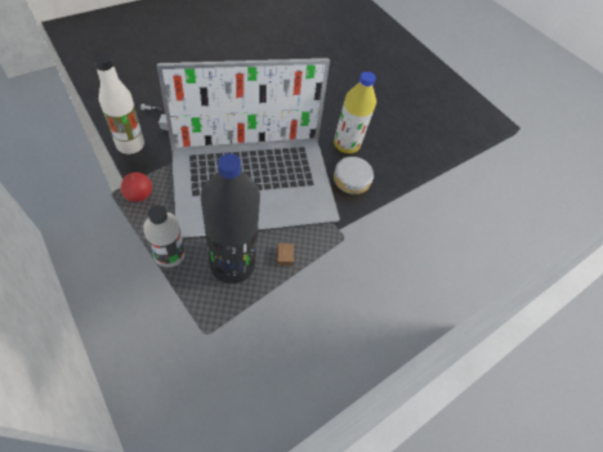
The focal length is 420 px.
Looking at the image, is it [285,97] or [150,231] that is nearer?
[150,231]

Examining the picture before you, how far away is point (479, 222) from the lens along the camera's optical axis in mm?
2067

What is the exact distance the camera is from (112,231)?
5.899ft

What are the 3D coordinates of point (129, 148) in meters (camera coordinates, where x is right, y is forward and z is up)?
(-0.377, 0.896, 0.171)

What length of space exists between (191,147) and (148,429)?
1.055 m

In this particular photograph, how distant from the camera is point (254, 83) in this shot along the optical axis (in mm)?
828

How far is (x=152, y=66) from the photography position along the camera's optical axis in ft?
3.468

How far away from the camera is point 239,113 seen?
876mm

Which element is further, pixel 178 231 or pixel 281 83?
pixel 281 83

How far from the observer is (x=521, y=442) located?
5.206 ft

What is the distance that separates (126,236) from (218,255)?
1.261m

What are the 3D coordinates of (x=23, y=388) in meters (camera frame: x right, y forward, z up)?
(-0.551, 0.837, -0.320)

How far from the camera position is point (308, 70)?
83.1cm

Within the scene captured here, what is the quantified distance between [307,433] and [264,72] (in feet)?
4.097

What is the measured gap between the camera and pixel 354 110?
0.872 meters

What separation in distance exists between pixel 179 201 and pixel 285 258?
25.0 cm
